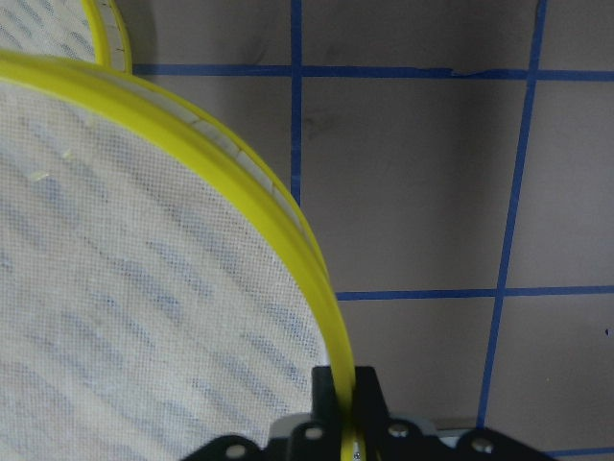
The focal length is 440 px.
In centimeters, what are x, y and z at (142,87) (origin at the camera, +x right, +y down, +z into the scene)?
(-4.8, -4.0, 12.5)

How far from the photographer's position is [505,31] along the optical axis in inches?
16.67

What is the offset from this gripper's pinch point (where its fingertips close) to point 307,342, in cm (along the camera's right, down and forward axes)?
(-1.3, -2.0, -0.4)

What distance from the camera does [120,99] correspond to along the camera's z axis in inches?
4.43

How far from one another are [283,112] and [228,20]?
9.5 cm

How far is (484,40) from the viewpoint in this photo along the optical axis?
1.393ft

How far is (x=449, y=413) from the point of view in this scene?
0.552 meters

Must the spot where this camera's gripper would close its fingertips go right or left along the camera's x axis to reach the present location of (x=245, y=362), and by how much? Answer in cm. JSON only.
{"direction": "left", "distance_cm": 3.6}

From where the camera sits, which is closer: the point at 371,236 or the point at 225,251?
the point at 225,251

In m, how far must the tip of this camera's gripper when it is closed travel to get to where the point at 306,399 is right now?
0.014

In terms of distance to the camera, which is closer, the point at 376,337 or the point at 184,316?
the point at 184,316

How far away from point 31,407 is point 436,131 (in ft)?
1.306

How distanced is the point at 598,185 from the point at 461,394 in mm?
287

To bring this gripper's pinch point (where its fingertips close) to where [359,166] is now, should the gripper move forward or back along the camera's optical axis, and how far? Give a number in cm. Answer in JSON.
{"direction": "forward", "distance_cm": 29.2}

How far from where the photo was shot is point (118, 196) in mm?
149

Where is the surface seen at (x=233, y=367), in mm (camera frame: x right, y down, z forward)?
(-30, 53, 167)

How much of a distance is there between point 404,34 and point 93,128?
0.352 m

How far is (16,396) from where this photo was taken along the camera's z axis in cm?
17.4

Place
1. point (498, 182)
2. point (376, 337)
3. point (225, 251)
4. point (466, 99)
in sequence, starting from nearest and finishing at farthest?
1. point (225, 251)
2. point (466, 99)
3. point (498, 182)
4. point (376, 337)

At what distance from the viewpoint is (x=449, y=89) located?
1.430ft

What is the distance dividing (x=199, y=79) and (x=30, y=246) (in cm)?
29.7

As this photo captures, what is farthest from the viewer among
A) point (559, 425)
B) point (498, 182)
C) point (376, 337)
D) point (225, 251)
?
point (559, 425)

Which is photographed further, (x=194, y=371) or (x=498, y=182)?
(x=498, y=182)

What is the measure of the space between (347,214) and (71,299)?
0.331 meters

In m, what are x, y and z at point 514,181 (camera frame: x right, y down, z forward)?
(0.213, -0.049, 0.469)

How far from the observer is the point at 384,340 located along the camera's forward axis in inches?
20.25

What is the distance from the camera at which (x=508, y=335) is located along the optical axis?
0.525m
